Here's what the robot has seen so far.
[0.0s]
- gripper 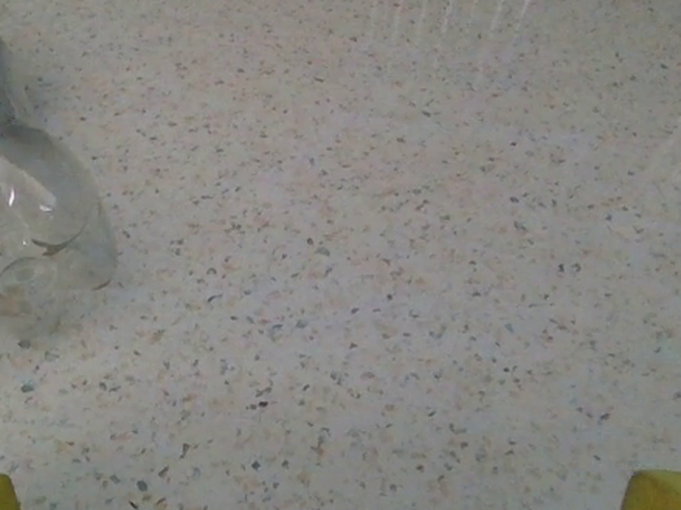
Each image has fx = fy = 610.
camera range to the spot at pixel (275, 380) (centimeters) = 19.6
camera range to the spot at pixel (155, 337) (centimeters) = 20.2
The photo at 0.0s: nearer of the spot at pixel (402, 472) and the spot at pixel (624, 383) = spot at pixel (402, 472)
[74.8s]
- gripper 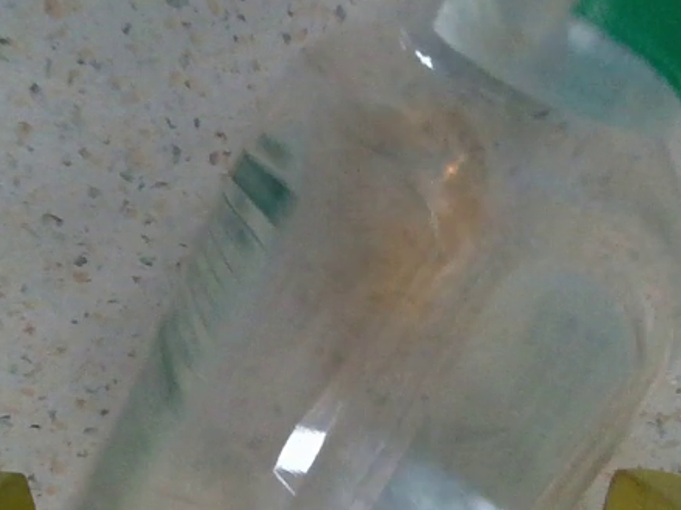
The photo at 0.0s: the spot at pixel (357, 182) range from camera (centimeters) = 26.5
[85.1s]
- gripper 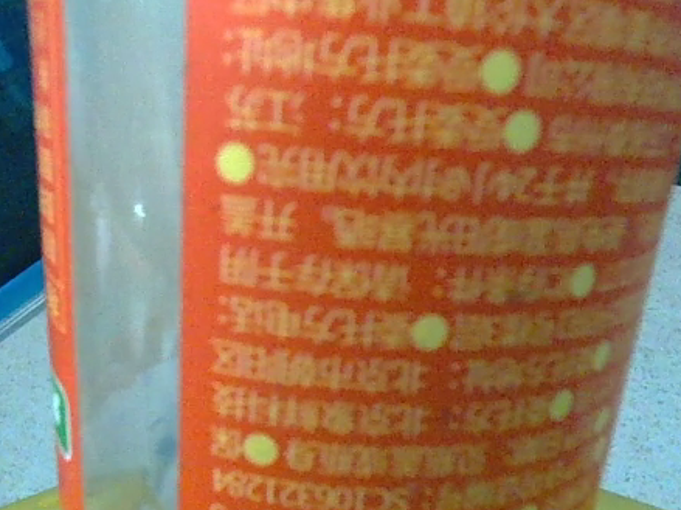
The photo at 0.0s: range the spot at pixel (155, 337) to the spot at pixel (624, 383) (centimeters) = 16.1
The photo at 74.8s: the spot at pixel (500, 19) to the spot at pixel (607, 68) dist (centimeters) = 2.2
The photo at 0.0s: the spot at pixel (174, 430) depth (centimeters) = 18.1
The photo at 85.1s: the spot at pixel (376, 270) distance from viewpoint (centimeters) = 5.1
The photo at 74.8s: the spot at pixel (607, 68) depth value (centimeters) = 11.9
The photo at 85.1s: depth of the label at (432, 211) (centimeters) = 5.0
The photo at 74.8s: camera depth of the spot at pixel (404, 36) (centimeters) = 11.9
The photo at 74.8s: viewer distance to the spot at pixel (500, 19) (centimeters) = 11.8
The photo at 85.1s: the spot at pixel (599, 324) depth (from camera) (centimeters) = 5.9
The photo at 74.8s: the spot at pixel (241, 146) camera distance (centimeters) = 12.4
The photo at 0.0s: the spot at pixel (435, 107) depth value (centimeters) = 30.8
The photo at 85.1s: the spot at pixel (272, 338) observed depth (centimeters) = 5.1
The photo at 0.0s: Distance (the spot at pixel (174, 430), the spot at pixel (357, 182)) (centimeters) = 13.3
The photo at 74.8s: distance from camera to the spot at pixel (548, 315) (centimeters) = 12.7
